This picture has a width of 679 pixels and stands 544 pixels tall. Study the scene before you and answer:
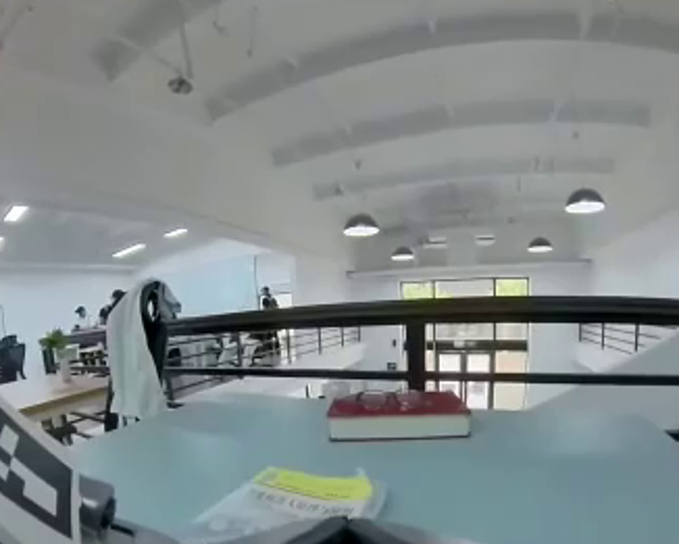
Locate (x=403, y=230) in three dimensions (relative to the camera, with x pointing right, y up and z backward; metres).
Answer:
(1.297, 0.888, -6.619)

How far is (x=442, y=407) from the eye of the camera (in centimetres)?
52.8

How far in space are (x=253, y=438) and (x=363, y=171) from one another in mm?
5428

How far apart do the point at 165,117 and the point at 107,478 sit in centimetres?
415.2

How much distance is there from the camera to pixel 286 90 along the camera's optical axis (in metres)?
3.82

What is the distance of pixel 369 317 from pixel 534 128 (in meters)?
4.70

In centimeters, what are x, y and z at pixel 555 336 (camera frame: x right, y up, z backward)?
(453.8, -112.7, -571.8)

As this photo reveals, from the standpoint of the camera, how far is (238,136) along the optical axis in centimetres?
450.9

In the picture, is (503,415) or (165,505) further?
(503,415)

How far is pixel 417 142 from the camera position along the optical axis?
4.76 meters

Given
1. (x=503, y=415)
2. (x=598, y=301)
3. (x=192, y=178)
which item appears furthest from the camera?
(x=192, y=178)

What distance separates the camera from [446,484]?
1.095ft

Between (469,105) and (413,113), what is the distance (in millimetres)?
763

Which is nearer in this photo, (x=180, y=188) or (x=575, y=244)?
(x=180, y=188)

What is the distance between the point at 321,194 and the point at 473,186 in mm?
2766

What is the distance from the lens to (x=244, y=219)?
15.135 feet

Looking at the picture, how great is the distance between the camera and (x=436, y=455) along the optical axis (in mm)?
422

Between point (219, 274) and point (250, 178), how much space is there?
1814 mm

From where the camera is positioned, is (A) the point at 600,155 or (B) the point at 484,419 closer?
(B) the point at 484,419

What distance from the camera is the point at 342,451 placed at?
0.47 m

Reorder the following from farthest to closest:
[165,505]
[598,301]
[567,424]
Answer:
[598,301] → [567,424] → [165,505]

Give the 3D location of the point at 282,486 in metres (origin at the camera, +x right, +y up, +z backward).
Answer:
(-0.082, -0.280, -0.350)

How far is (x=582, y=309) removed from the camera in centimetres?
71.9
